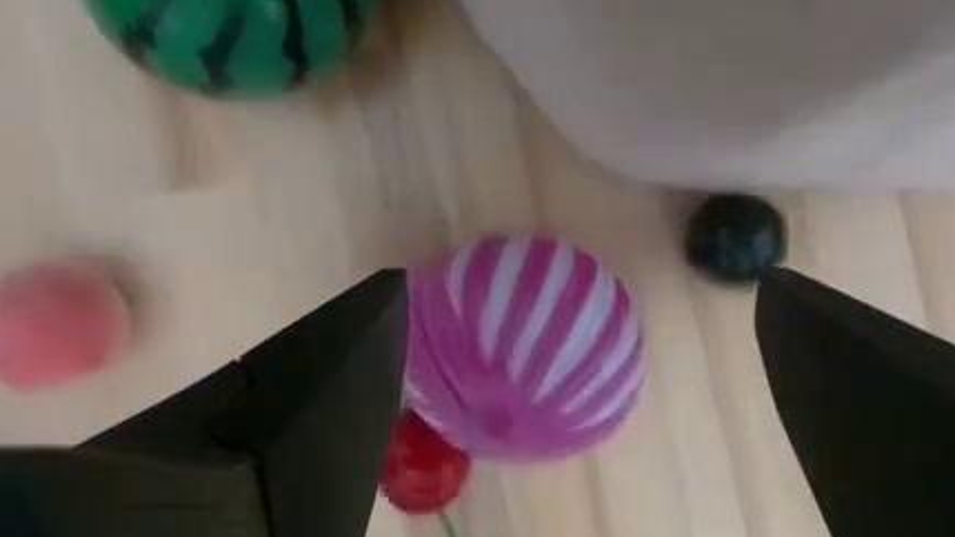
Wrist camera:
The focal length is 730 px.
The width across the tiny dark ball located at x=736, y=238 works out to 24 millimetres.
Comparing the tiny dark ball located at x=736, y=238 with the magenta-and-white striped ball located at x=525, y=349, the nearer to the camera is the magenta-and-white striped ball.
